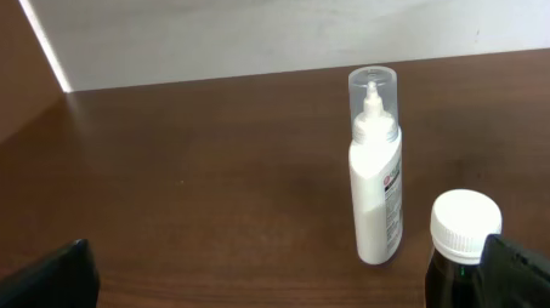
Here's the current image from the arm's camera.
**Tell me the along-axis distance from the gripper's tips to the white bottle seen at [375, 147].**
0.142 m

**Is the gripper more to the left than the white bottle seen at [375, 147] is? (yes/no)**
yes

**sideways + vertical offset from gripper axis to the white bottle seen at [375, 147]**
right 0.053 m / down 0.052 m

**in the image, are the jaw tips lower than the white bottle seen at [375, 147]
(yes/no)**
yes

